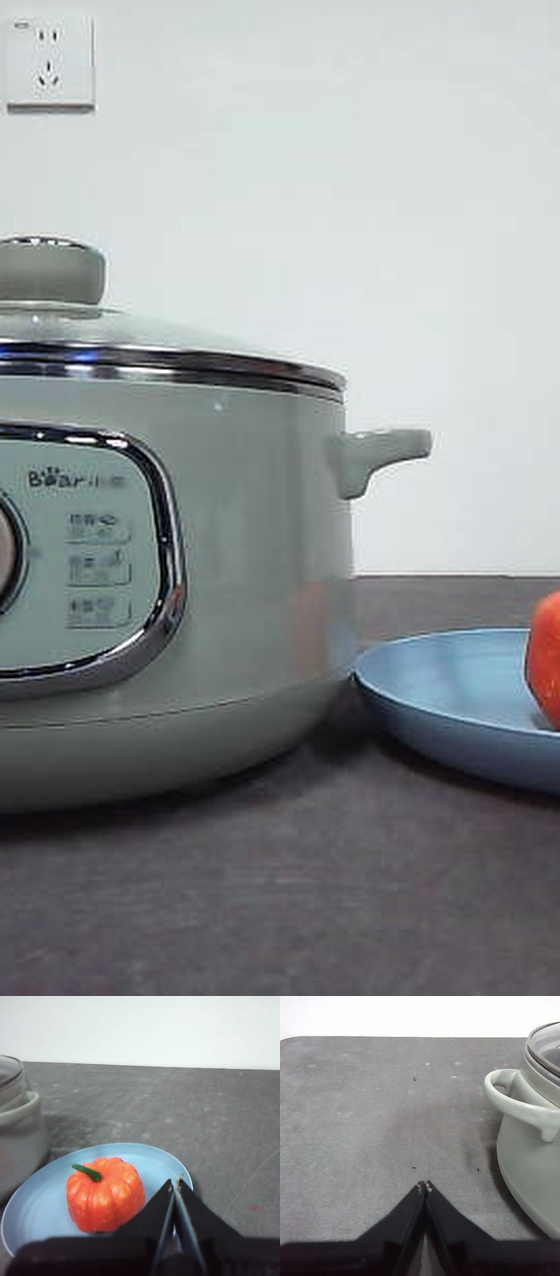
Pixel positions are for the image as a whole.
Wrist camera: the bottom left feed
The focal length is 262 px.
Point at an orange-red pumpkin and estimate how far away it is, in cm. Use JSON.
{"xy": [105, 1194], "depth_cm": 24.8}
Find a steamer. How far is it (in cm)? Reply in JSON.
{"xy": [7, 1142], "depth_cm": 28.1}
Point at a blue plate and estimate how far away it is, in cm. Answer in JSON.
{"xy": [36, 1200], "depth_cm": 31.1}
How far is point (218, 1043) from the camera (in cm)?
72.3
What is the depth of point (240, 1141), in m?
0.415
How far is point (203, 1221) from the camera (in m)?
0.088
